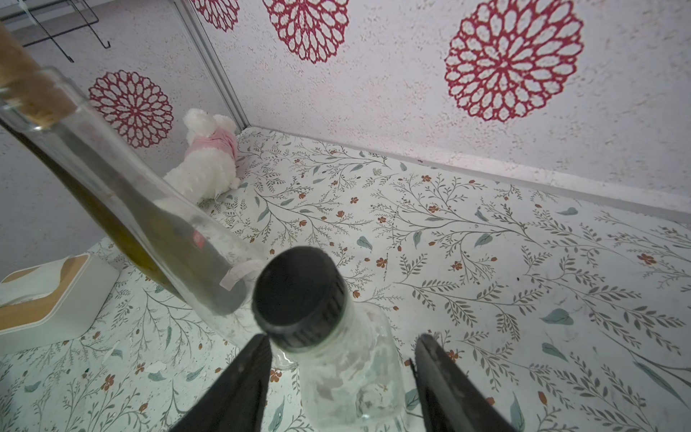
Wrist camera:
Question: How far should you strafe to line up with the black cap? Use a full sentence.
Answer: Relative to the jaws, the side-to-side position of the black cap is 0.5 inches to the left.

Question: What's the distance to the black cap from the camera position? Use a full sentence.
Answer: The z-distance from the camera to the black cap is 2.8 inches.

